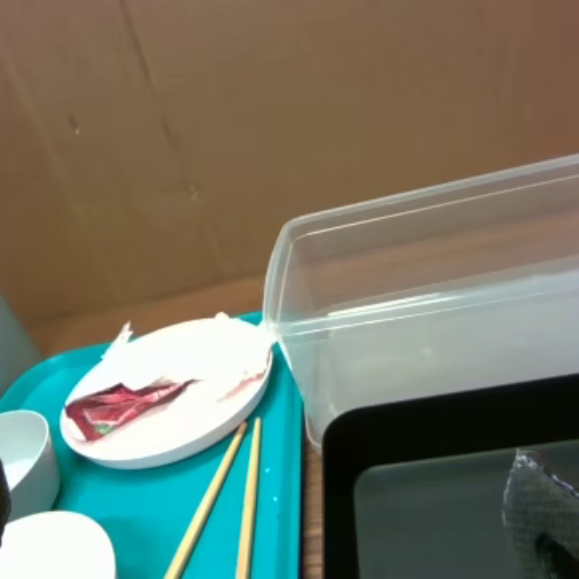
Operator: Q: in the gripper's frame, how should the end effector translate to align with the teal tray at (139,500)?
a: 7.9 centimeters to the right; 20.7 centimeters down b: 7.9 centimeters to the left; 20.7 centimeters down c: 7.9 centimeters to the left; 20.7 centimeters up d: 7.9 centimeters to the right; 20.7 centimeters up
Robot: b: 7.9 centimeters to the left; 20.7 centimeters down
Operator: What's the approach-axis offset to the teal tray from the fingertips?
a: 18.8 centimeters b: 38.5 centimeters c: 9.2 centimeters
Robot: a: 18.8 centimeters
